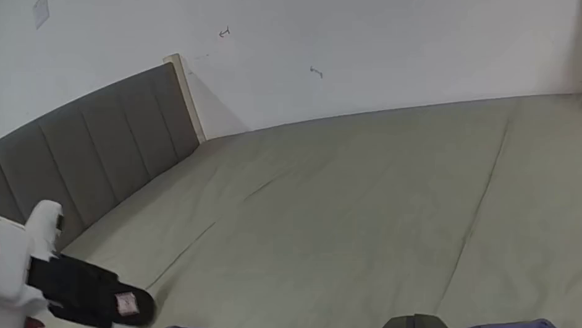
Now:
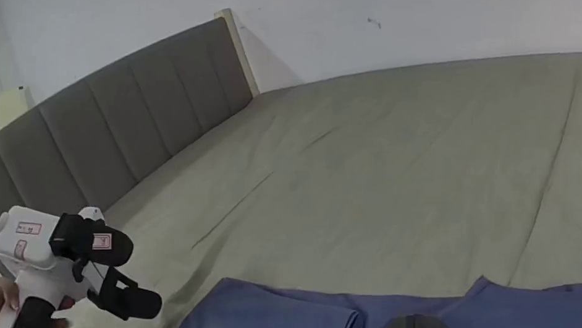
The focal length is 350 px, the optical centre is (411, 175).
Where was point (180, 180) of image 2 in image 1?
[127, 227]
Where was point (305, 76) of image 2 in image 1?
[250, 123]
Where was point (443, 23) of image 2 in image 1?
[382, 72]
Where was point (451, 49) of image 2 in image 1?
[390, 97]
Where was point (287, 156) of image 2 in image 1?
[229, 206]
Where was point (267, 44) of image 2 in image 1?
[214, 91]
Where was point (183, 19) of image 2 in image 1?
[133, 62]
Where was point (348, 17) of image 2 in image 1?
[292, 66]
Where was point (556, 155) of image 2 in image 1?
[481, 200]
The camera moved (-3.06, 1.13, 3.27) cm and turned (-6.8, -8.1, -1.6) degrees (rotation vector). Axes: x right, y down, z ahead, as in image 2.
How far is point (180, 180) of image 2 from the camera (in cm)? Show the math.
In image 1: (127, 227)
Lens distortion: too large to triangulate
Depth ≈ 74.2 cm
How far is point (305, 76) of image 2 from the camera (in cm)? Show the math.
In image 1: (250, 123)
Lens distortion: too large to triangulate
Depth ≈ 126.9 cm
